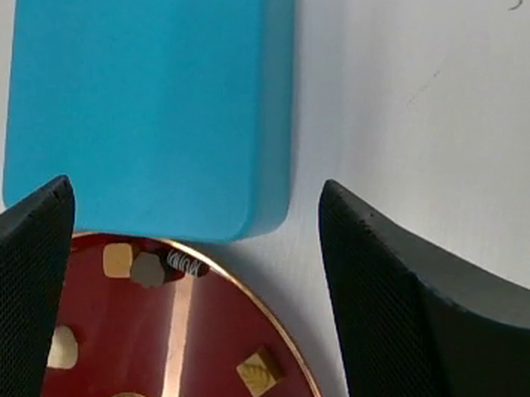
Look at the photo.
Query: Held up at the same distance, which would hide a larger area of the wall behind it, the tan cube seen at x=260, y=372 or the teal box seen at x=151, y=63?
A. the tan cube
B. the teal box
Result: B
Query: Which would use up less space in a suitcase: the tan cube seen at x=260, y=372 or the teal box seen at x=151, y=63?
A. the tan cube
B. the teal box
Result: A
